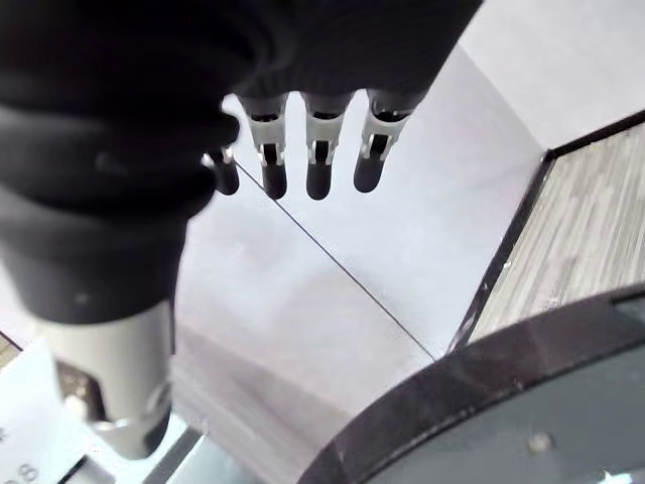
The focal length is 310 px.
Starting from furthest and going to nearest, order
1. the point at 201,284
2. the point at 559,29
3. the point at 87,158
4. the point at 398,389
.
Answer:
the point at 559,29 > the point at 201,284 > the point at 398,389 > the point at 87,158

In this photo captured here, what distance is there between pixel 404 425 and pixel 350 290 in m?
0.595

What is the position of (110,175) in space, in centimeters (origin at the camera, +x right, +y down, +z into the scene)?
(-3.4, -1.4, 5.3)

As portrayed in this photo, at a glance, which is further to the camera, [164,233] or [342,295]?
[342,295]

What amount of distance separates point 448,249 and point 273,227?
44.0 centimetres

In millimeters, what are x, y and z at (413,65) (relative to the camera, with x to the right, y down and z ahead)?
(24, -48, 78)

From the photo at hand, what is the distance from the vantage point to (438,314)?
73.8cm

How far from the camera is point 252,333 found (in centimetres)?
56.3

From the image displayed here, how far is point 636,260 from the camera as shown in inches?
23.42

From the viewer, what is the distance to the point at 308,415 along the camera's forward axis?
59.3cm

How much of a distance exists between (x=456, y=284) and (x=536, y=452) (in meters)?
0.758

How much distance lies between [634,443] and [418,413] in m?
0.053

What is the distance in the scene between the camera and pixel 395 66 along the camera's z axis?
76 mm

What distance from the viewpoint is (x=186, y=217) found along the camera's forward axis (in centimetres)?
6.6

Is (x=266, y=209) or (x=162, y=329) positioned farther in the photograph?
(x=266, y=209)

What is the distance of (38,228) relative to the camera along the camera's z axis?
0.176 ft

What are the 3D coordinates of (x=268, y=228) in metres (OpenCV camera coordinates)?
(-0.089, -0.060, 0.594)

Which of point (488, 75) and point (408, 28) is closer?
point (408, 28)

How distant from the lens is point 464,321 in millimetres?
766

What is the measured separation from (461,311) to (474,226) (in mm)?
221

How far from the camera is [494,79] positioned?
0.891 m

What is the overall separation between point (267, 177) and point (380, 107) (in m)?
0.091

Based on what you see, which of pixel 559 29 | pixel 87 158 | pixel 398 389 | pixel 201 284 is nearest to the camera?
pixel 87 158
